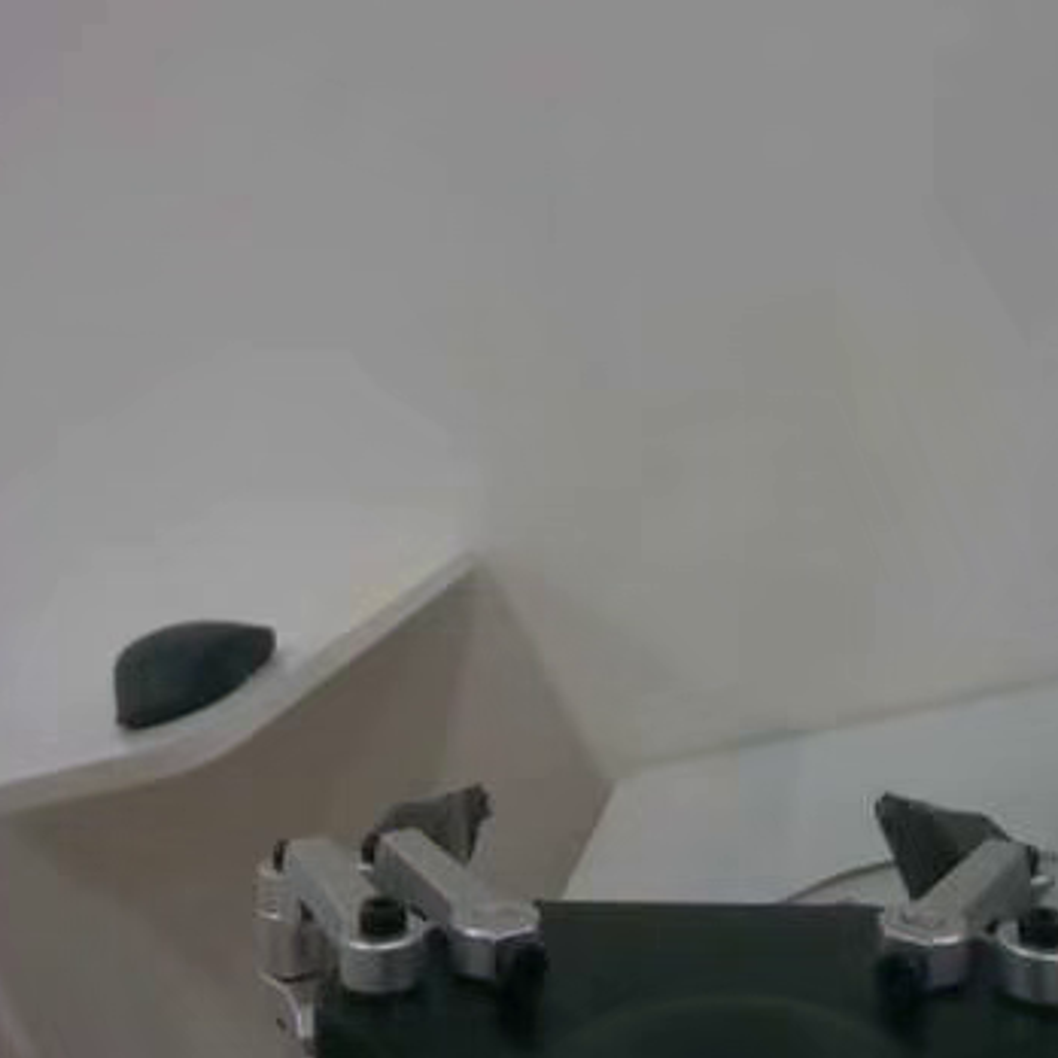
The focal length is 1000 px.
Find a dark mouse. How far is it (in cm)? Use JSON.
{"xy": [186, 661], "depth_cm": 53.7}
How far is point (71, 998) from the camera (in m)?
1.018
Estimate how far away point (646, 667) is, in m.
0.776
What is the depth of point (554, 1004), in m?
0.143
